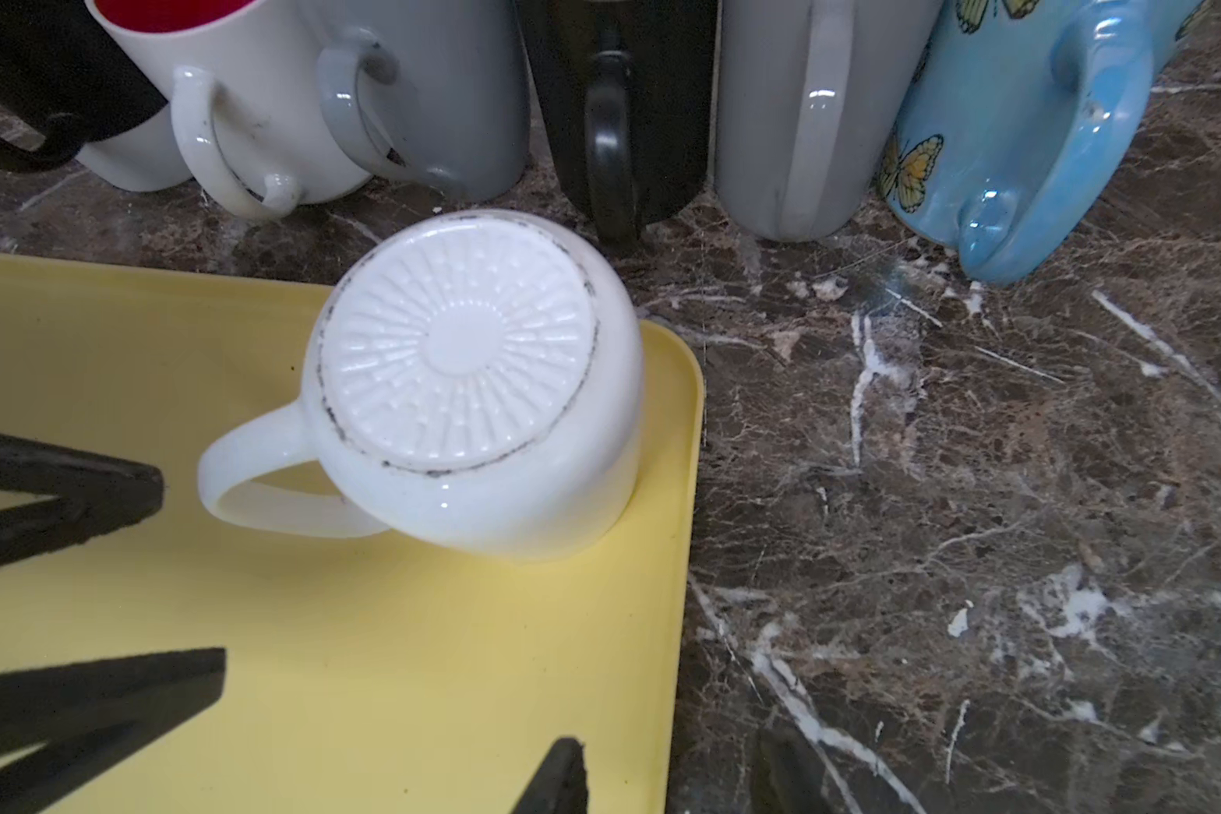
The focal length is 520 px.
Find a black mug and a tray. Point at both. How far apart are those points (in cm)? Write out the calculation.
Black mug: at (621, 56), depth ≈ 18.7 cm
Tray: at (315, 809), depth ≈ 17.8 cm
Offset in the image plane ≈ 26.8 cm
Depth offset = 18.7 - 17.8 = 0.9 cm
Distance = √(offset in the image plane² + depth offset²) = √(26.8² + 0.9²) = 26.8 cm
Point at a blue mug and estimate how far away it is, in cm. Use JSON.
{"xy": [1026, 99], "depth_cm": 18.4}
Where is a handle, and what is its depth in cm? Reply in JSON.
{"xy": [268, 442], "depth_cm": 13.7}
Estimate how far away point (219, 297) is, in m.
0.245
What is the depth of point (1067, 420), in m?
0.225
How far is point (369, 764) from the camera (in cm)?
18.2
